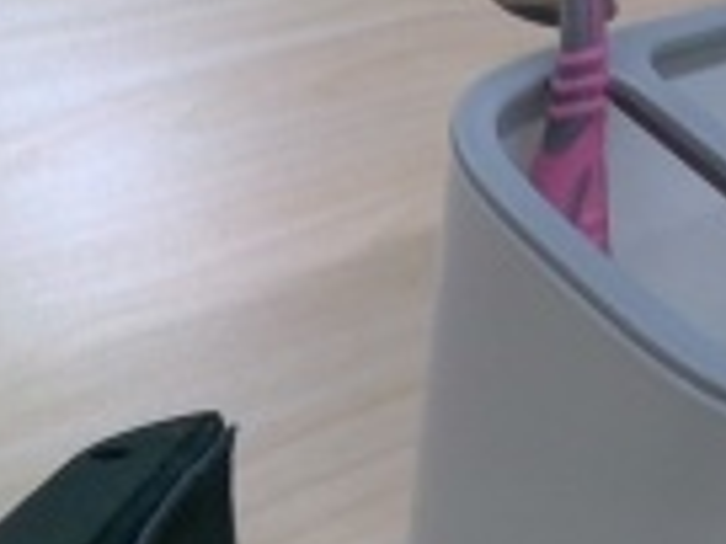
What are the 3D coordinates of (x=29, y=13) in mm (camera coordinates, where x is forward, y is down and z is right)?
(383, -77, -98)

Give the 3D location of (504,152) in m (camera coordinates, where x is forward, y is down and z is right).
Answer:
(0.161, -0.016, 0.020)

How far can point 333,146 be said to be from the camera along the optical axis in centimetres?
34.5

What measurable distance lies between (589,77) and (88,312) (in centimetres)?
15.9

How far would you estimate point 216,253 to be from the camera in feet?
1.00

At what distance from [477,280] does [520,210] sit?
0.01 m

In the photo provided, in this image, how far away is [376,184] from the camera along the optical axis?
334mm

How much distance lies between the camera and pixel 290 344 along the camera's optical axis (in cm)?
28.2

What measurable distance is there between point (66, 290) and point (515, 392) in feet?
0.54

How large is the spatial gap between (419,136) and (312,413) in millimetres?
117

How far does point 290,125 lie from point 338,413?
0.11 meters

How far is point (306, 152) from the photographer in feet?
1.12

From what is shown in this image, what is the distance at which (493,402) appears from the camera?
0.16 metres

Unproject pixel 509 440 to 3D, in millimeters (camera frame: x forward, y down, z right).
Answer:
(160, 23, 21)

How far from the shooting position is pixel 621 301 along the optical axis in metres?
0.13

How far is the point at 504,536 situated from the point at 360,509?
79mm

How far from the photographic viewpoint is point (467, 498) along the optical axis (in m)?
0.18

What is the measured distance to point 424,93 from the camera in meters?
0.37
